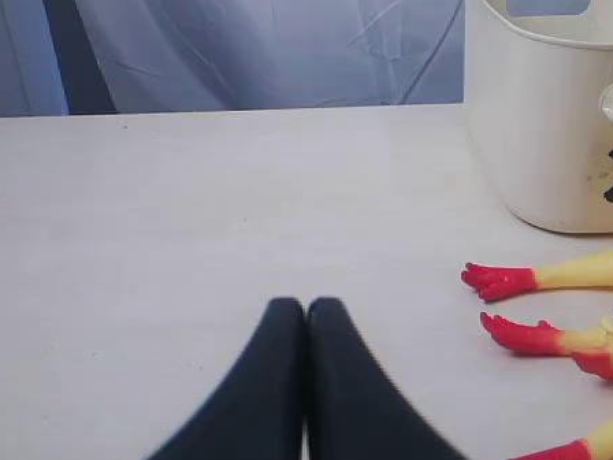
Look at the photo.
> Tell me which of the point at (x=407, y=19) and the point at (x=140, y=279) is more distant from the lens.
point at (x=407, y=19)
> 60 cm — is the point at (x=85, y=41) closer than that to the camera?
no
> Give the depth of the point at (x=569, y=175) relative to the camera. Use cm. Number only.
45.0
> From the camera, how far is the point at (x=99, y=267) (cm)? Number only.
46.9
